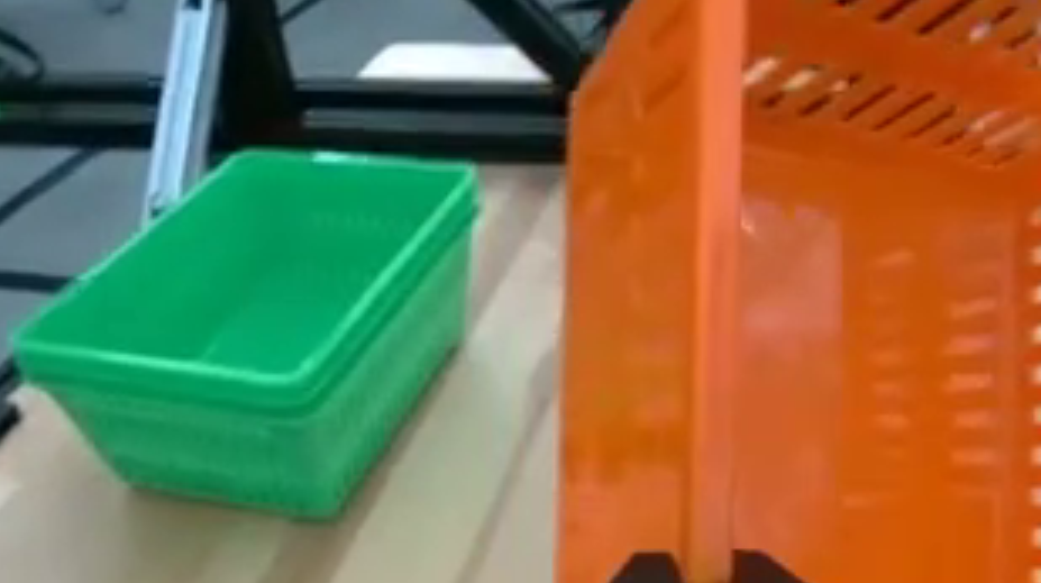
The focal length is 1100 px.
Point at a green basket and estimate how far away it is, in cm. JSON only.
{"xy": [237, 294], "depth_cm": 45.6}
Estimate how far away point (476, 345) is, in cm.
46.2
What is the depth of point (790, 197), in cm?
18.6
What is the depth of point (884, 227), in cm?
19.2
